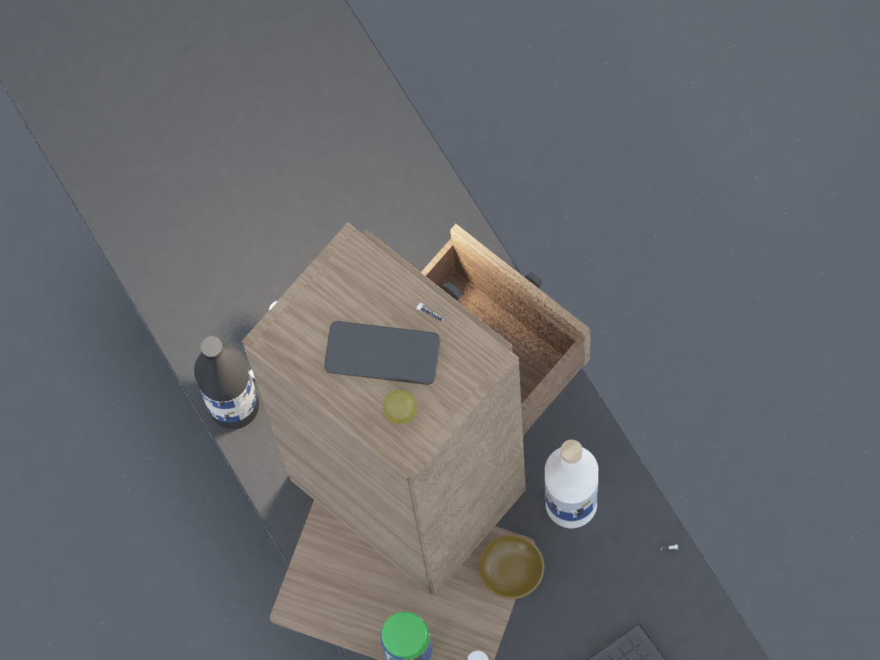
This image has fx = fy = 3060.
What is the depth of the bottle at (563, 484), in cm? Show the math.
Physical size ≈ 7.4 cm
Endpoints: (545, 484), (597, 484)
Size in the image = 597 - 545 = 52 px
Depth = focal length × physical size / size in the image = 3060 × 7.4 / 52 = 435.5 cm
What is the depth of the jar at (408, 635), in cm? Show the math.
Physical size ≈ 6.8 cm
Endpoints: (381, 635), (429, 635)
Size in the image = 429 - 381 = 48 px
Depth = focal length × physical size / size in the image = 3060 × 6.8 / 48 = 433.5 cm
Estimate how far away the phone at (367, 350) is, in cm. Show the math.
Physical size ≈ 13.9 cm
Endpoints: (328, 346), (437, 359)
Size in the image = √((437 - 328)² + (359 - 346)²) = 110 px
Depth = focal length × physical size / size in the image = 3060 × 13.9 / 110 = 386.7 cm
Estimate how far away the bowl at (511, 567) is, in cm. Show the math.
Physical size ≈ 9.4 cm
Endpoints: (479, 567), (543, 567)
Size in the image = 543 - 479 = 64 px
Depth = focal length × physical size / size in the image = 3060 × 9.4 / 64 = 449.4 cm
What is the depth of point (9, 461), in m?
5.506
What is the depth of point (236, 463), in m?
4.546
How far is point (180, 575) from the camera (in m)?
5.431
